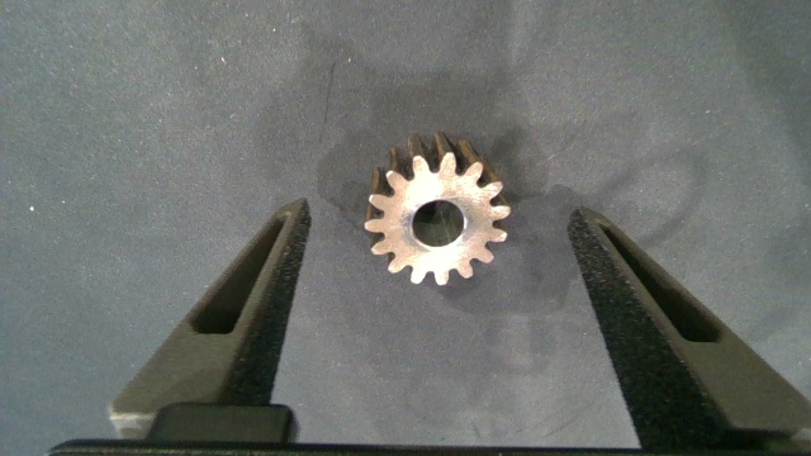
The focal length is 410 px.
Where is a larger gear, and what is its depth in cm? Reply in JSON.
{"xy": [440, 185], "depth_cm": 11.5}
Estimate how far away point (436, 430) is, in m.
0.196
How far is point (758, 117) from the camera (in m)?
0.138
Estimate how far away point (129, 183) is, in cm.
13.6
